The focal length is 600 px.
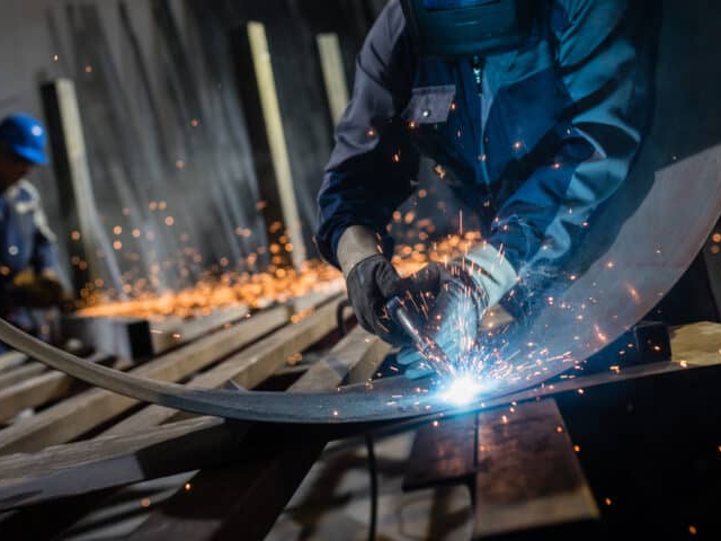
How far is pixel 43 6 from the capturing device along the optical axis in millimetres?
1346

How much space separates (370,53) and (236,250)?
10.2ft

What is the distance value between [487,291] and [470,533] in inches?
41.6

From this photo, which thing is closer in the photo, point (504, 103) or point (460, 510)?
point (504, 103)

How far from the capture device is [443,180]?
5.11 ft

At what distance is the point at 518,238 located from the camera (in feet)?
4.13

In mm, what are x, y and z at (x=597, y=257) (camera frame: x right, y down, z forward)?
(544, -30, 1365)

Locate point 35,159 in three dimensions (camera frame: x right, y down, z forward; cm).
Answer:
(-166, -57, 310)

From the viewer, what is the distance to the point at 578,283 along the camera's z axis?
1355 millimetres

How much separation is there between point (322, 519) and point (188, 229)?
2.81m

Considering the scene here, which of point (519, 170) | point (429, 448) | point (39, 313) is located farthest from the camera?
point (39, 313)

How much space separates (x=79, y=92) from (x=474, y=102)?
133 inches

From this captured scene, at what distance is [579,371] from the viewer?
39.2 inches

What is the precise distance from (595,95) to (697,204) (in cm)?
30

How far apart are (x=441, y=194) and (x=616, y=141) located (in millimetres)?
770

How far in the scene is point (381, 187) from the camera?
153cm

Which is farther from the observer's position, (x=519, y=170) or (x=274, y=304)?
(x=274, y=304)

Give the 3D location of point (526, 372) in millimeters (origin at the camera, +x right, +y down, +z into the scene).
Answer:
(289, 177, 1038)

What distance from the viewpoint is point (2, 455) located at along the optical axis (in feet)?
3.38

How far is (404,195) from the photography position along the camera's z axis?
1.60 metres

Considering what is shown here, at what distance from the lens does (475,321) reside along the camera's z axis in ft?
3.84

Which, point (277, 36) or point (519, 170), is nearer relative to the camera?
point (519, 170)

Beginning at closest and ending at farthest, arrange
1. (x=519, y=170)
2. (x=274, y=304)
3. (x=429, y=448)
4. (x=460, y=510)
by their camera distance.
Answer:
1. (x=429, y=448)
2. (x=519, y=170)
3. (x=460, y=510)
4. (x=274, y=304)
